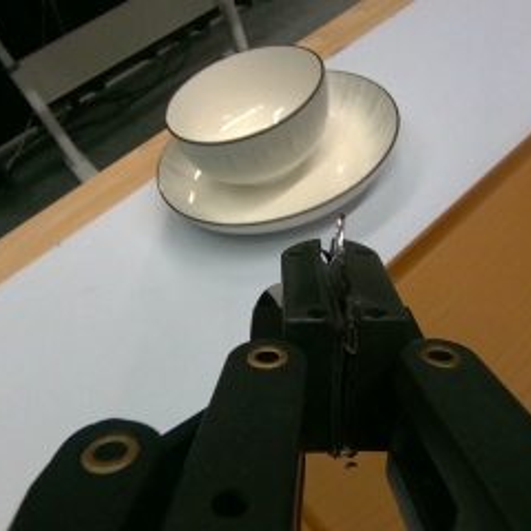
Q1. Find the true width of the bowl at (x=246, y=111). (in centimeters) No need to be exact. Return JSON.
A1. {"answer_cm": 11}

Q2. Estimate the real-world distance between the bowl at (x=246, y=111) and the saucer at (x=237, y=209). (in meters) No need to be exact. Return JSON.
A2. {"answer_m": 0.08}

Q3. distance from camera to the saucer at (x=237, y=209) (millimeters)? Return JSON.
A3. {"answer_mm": 349}

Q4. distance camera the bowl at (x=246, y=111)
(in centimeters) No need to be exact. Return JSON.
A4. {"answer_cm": 37}

